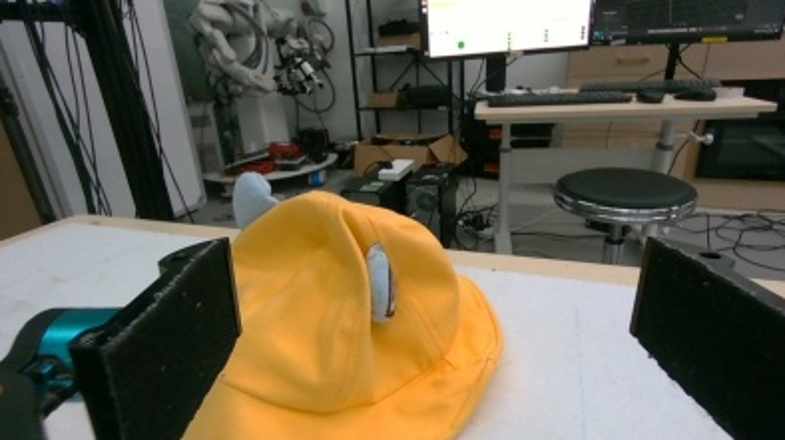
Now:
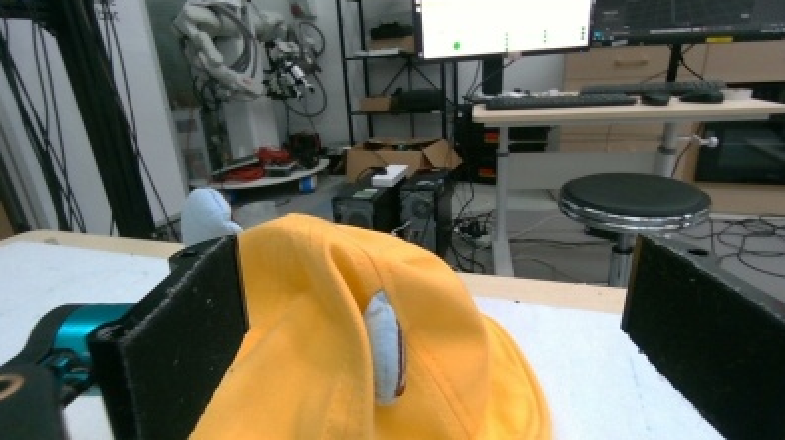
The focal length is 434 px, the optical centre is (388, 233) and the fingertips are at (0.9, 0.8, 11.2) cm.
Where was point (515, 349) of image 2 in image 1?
[484, 300]
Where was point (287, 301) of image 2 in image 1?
[311, 253]
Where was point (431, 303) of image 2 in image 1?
[415, 256]
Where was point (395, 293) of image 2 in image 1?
[387, 246]
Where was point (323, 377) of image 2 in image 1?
[337, 300]
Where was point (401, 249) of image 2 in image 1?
[396, 219]
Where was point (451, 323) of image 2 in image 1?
[430, 272]
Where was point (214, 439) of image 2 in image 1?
[264, 337]
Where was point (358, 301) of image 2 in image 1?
[361, 249]
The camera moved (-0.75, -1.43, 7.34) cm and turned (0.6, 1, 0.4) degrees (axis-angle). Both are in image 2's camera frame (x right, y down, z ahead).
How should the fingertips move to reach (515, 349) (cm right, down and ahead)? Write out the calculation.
Same point in image 1: (484, 300)
Lens distortion: small
With the camera's turn undone = (484, 300) rotated by (-0.6, -1, -0.4) degrees = (477, 304)
Disparity in y = 304 - 349 = -45 px
Pixels from centre = 304 - 233 = 71 px
Depth = (focal length * move down - pixels from centre * move ahead) / disparity = (434 * (-1.43) - 71 * 7.34) / (-45) = (-620.62 - 521.14) / (-45) = -1141.76 / (-45) = 25.4 cm
Right of the camera = (x - centre x) * depth / focal length = (515 - 388) * 25.4 / 434 = 7.4 cm
Down from the camera = (y - centre y) * depth / focal length = (349 - 233) * 25.4 / 434 = 6.8 cm
From the fingertips = (right, down, depth) - fingertips = (7.4, 6.8, 25.4) - (0.9, 0.8, 11.2) = (6.5, 6.0, 14.2) cm
Between the fingers? no
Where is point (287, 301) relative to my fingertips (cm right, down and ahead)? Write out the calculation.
Same point in image 1: (311, 253)
Lens distortion: small
With the camera's turn undone = (311, 253) rotated by (-0.6, -1, -0.4) degrees = (303, 258)
Disparity in y = 258 - 301 = -43 px
Pixels from centre = 258 - 233 = 25 px
Depth = (focal length * move down - pixels from centre * move ahead) / disparity = (434 * (-1.43) - 25 * 7.34) / (-43) = (-620.62 - 183.5) / (-43) = -804.12 / (-43) = 18.7 cm
Right of the camera = (x - centre x) * depth / focal length = (287 - 388) * 18.7 / 434 = -4.4 cm
Down from the camera = (y - centre y) * depth / focal length = (301 - 233) * 18.7 / 434 = 2.9 cm
From the fingertips = (right, down, depth) - fingertips = (-4.4, 2.9, 18.7) - (0.9, 0.8, 11.2) = (-5.3, 2.1, 7.5) cm
Between the fingers? no
